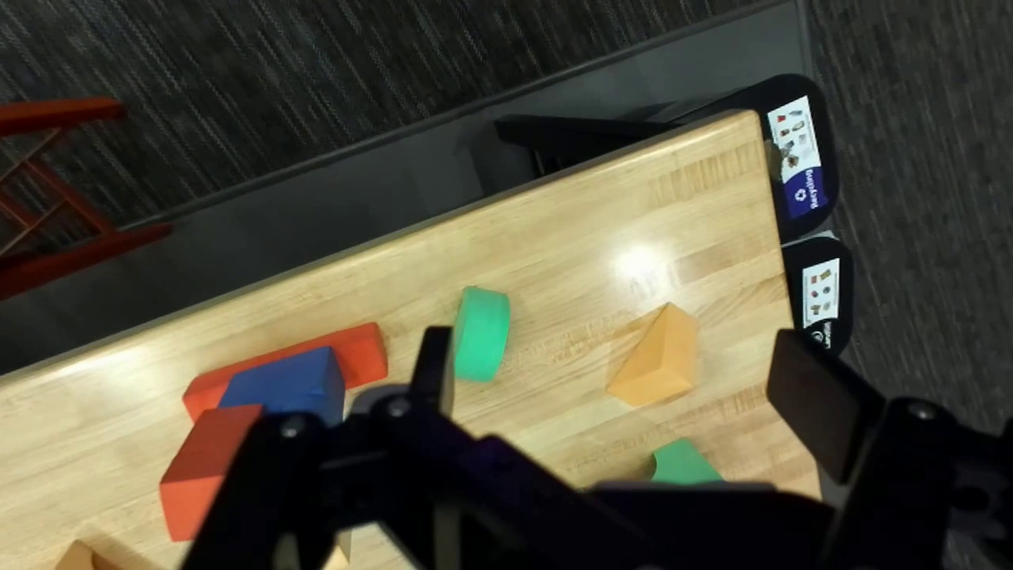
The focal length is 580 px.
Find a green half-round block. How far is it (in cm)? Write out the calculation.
Pixel: (483, 336)
Edges: (474, 381), (487, 290)
Span in the image = √((487 - 474)² + (381 - 290)²) = 92 px
Physical span ≈ 7.7 cm
Distance from the camera = focal length × physical span / span in the image = 580 × 7.7 / 92 = 48.5 cm
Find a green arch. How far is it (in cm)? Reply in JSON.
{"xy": [683, 462], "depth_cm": 55.0}
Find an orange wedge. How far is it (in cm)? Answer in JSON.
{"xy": [663, 361], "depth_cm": 49.5}
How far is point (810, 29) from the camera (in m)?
1.61
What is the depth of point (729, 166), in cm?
50.7
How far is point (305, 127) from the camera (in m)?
1.37
